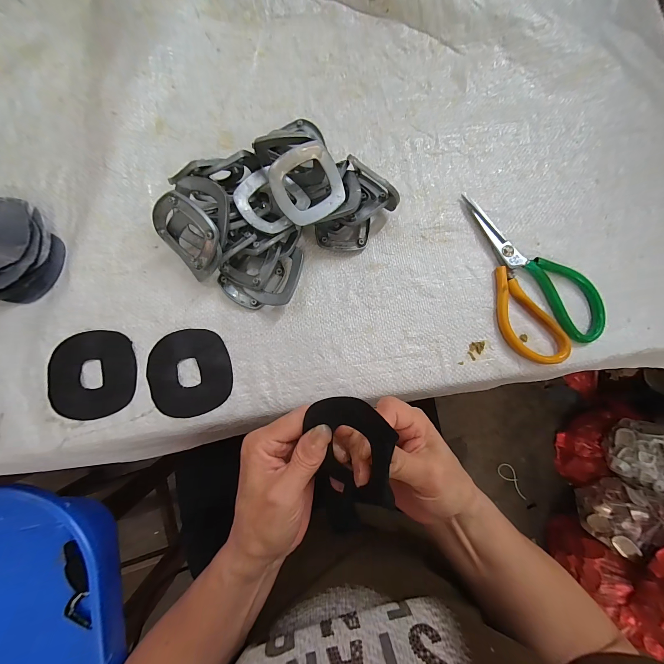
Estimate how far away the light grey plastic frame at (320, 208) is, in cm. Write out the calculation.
Opposite edges: (289, 149), (323, 218)
Actual span ≈ 6.6 cm
Span in the image = √((323 - 289)² + (218 - 149)²) = 77 px
Focal length ≈ 290 px
Distance = focal length × actual span / span in the image = 290 × 6.6 / 77 = 24.9 cm
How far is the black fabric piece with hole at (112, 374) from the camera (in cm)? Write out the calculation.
Opposite edges: (93, 330), (92, 420)
Actual span ≈ 8.5 cm
Span in the image = √((93 - 92)² + (420 - 330)²) = 90 px
Distance = focal length × actual span / span in the image = 290 × 8.5 / 90 = 27.4 cm
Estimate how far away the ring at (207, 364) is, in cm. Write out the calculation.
Opposite edges: (190, 328), (190, 418)
Actual span ≈ 8.6 cm
Span in the image = 418 - 328 = 90 px
Distance = focal length × actual span / span in the image = 290 × 8.6 / 90 = 27.7 cm
